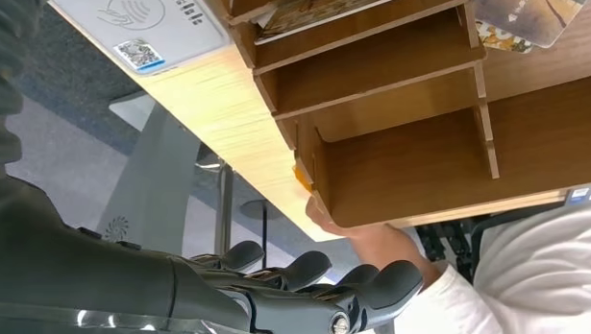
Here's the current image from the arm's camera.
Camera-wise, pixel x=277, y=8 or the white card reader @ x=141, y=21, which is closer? Pixel x=277, y=8.
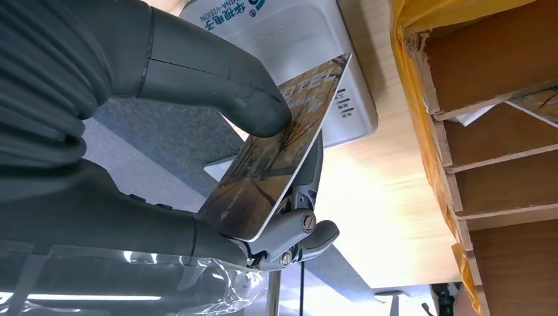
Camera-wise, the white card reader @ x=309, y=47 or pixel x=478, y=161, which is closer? Pixel x=478, y=161.
